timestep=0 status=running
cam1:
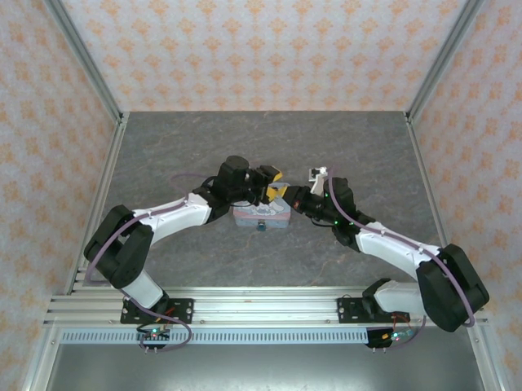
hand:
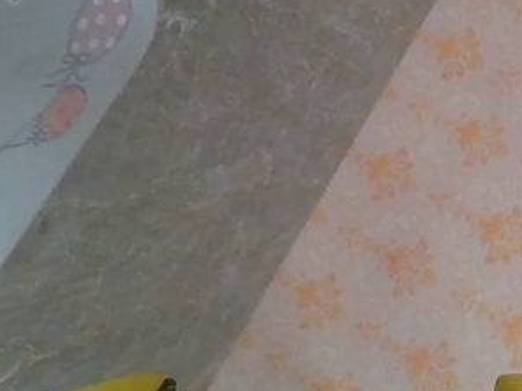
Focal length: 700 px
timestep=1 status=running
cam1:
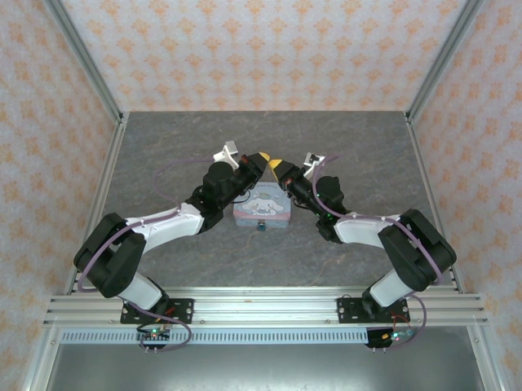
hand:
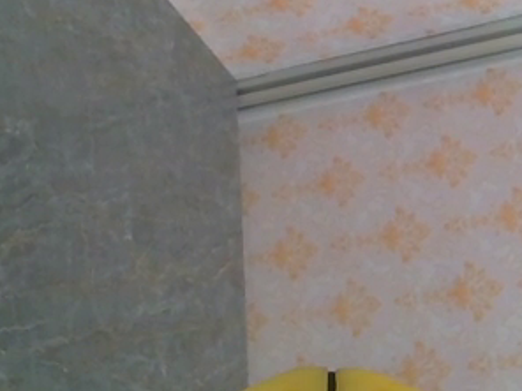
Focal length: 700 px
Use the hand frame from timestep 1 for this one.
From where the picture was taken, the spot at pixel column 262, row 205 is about 0.802 metres away.
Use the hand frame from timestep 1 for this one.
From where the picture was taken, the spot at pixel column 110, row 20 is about 0.535 metres away.
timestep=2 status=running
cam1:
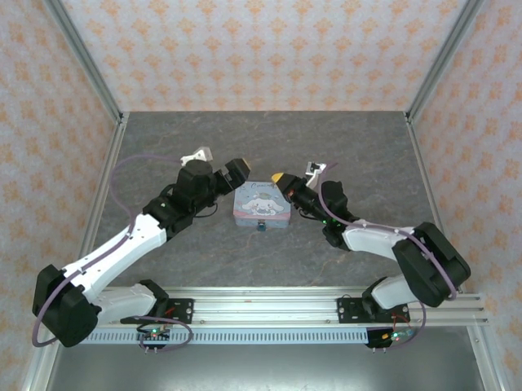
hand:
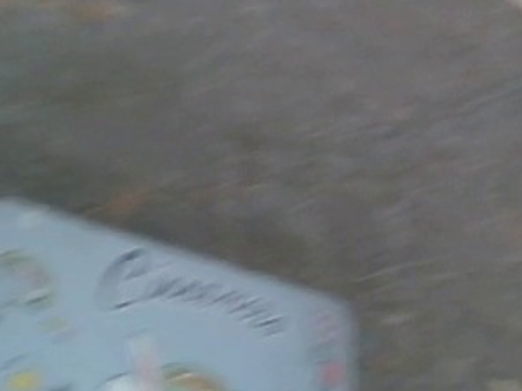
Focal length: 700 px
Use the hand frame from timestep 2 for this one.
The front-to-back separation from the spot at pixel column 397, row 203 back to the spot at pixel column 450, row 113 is 0.075 metres.
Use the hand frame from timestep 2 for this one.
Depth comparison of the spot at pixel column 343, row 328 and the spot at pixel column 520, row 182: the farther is the spot at pixel column 520, row 182.
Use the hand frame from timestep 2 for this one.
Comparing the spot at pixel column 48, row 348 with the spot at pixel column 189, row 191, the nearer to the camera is the spot at pixel column 48, row 348.
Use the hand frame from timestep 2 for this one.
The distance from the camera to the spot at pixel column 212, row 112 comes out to 0.395 metres.
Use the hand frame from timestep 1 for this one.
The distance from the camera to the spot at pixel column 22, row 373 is 0.383 metres.
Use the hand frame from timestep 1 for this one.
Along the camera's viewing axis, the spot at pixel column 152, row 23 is 0.607 metres out.
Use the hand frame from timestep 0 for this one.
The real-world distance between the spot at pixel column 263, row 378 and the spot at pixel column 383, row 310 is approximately 0.132 metres.
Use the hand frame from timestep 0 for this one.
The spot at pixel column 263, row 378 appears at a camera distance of 0.679 metres.
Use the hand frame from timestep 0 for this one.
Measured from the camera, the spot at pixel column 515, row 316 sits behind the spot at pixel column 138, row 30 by 0.475 metres.
